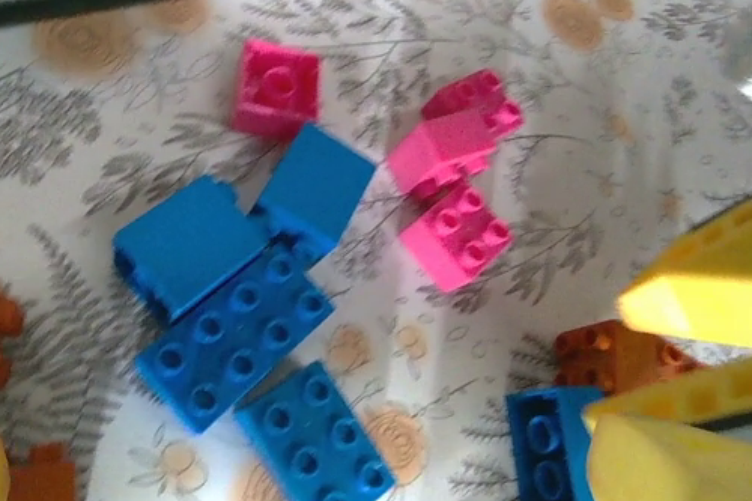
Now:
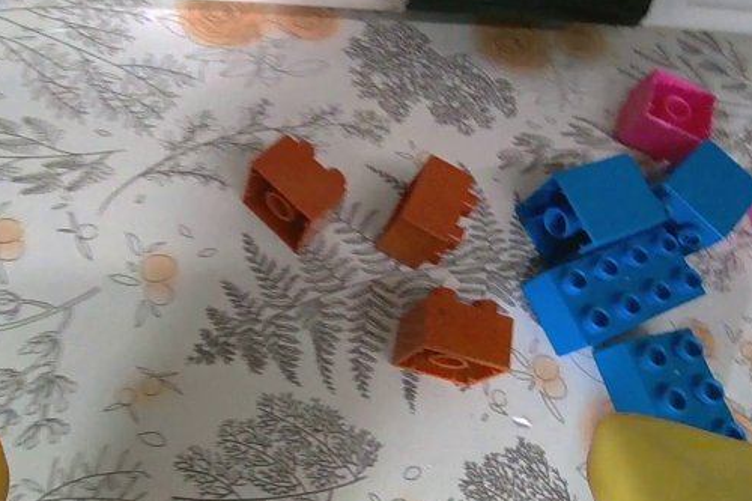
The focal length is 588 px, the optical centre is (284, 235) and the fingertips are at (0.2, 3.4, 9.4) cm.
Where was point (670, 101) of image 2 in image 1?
[269, 77]
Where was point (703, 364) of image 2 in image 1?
[337, 400]
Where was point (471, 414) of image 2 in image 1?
out of view
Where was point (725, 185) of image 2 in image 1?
[334, 173]
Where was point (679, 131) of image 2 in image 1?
[283, 114]
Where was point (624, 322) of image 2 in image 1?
[241, 386]
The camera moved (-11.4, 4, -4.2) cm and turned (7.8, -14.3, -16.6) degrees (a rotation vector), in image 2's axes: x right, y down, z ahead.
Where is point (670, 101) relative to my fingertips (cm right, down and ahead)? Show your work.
In image 1: (269, 77)
Lens distortion: small
Corrected for the turn = (269, 77) rotated by (-7.8, 14.3, 16.6) degrees = (450, 179)
Parallax in x = 450 − 670 = -220 px
Pixels from centre = 450 − 284 = 166 px
Depth = (focal length × move right − pixels from centre × move ahead) ÷ parallax = (588 × (-11.4) − 166 × (-4.2)) ÷ (-220) = (-6703.2 − (-697.2)) ÷ (-220) = -6006 ÷ (-220) = 27.3 cm
Right of the camera ≈ 18.1 cm
Down from the camera ≈ -6.3 cm
From the fingertips = (right, down, depth) − fingertips = (18.1, -6.3, 27.3) − (0.2, 3.4, 9.4) = (17.9, -9.7, 17.9) cm
Would closing now pinch that exact spot? no
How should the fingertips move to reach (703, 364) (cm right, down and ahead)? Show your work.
In image 1: (337, 400)
Lens distortion: small
Corrected for the turn = (337, 400) rotated by (-7.8, 14.3, 16.6) degrees = (428, 531)
Parallax in x = 428 − 703 = -275 px
Pixels from centre = 428 − 284 = 144 px
Depth = (focal length × move right − pixels from centre × move ahead) ÷ parallax = (588 × (-11.4) − 144 × (-4.2)) ÷ (-275) = (-6703.2 − (-604.8)) ÷ (-275) = -6098.4 ÷ (-275) = 22.2 cm
Right of the camera ≈ 16.0 cm
Down from the camera ≈ 4.9 cm
From the fingertips = (right, down, depth) − fingertips = (16.0, 4.9, 22.2) − (0.2, 3.4, 9.4) = (15.8, 1.5, 12.8) cm
Would closing now pinch that exact spot? no
